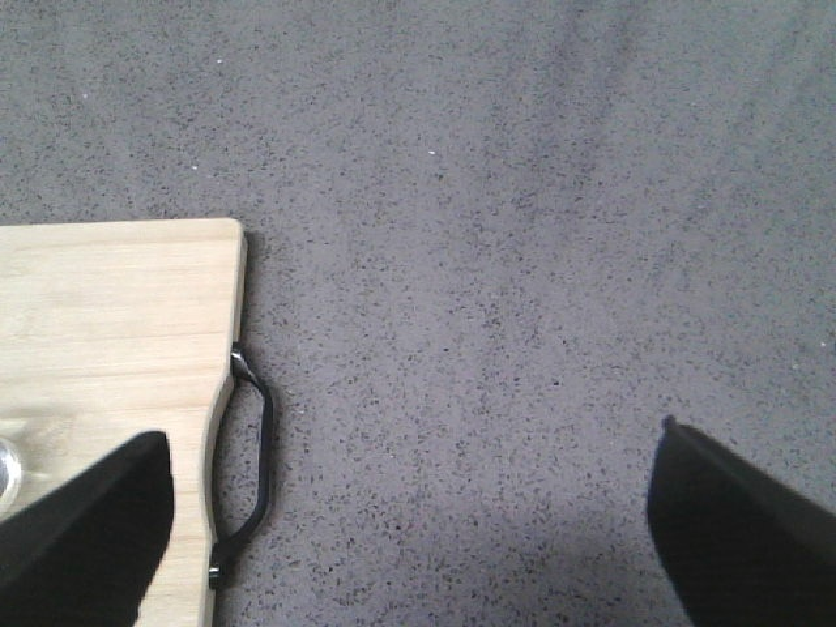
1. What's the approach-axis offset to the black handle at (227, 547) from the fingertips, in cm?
About 11.7 centimeters.
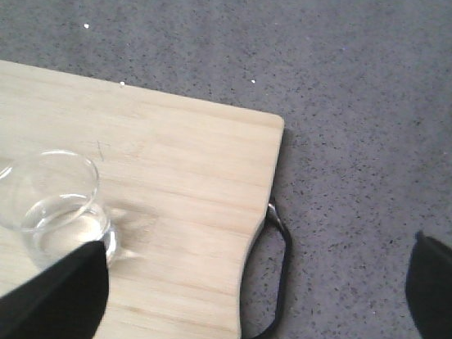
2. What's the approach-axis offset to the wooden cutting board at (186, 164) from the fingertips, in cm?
About 16.8 centimeters.
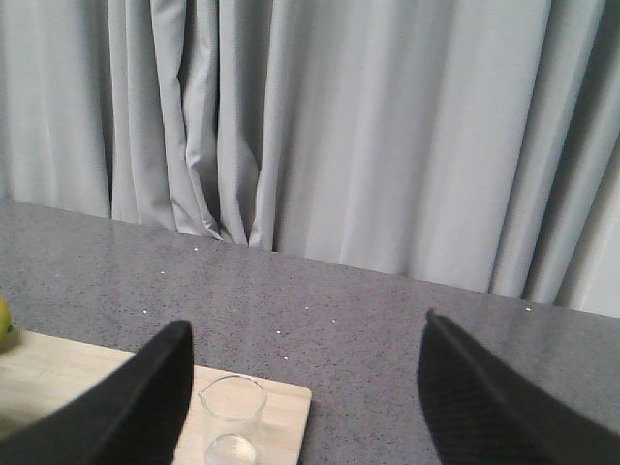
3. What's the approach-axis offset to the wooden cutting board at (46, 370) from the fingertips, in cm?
About 27.0 centimeters.
